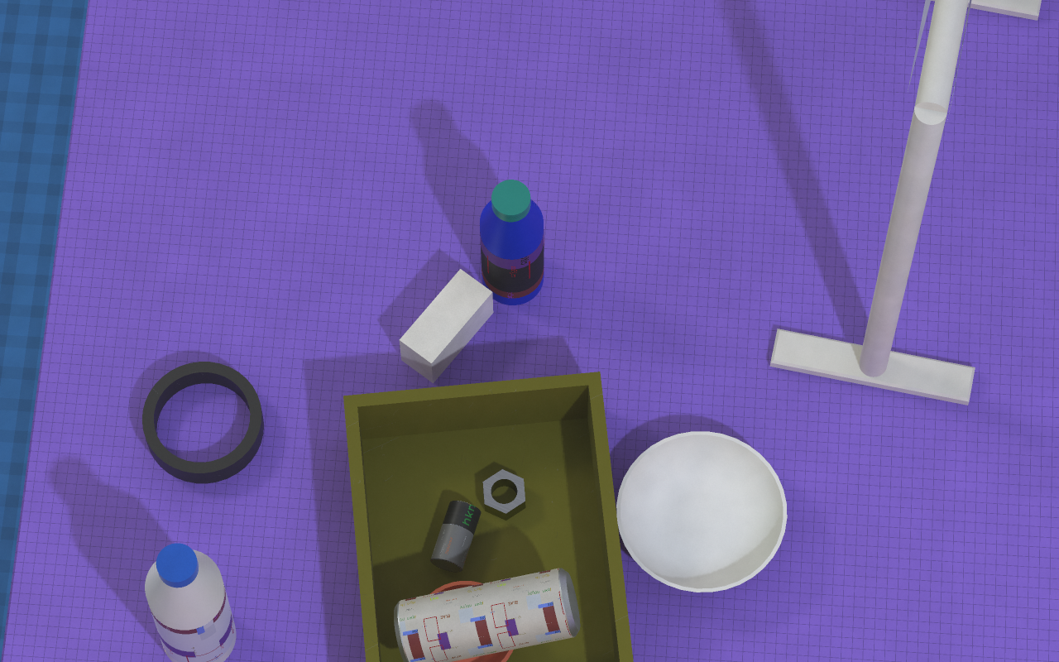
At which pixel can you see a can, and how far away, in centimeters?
[487,617], 265.8 centimeters

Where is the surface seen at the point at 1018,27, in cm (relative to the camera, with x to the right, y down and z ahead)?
(40.6, -25.2, 295.1)

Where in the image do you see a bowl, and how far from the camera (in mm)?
[702, 511], 2787 mm

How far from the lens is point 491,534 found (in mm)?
2783

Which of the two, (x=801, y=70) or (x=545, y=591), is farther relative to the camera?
(x=801, y=70)

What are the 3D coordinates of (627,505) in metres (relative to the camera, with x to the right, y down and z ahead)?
(0.076, 0.136, 2.768)

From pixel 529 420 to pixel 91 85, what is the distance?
470mm

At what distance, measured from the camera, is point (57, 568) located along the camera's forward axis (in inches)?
109.33

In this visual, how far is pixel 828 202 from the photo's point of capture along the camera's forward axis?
2.892 metres

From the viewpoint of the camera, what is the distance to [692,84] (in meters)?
2.933

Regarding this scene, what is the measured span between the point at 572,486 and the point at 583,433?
0.149 ft

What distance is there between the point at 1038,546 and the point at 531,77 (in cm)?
57.0

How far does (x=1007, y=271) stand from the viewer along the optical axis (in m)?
2.868

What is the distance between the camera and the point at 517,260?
2.775 m

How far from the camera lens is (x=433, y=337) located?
280.3 centimetres

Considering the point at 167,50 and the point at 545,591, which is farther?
the point at 167,50

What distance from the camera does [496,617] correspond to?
8.718 feet

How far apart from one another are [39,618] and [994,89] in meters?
0.890
